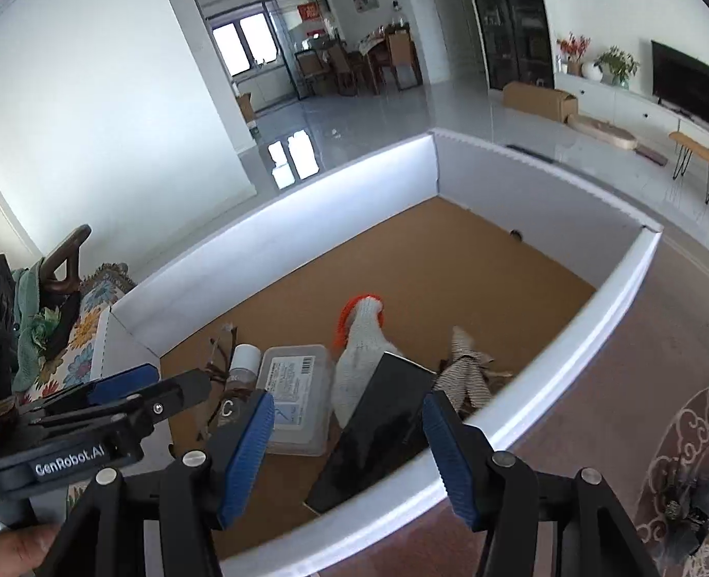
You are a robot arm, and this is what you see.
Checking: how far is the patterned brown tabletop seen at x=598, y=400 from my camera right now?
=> 7.2 in
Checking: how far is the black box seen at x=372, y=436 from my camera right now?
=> 6.3 in
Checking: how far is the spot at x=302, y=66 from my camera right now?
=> 154.6 in
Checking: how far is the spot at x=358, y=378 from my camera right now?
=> 8.9 in
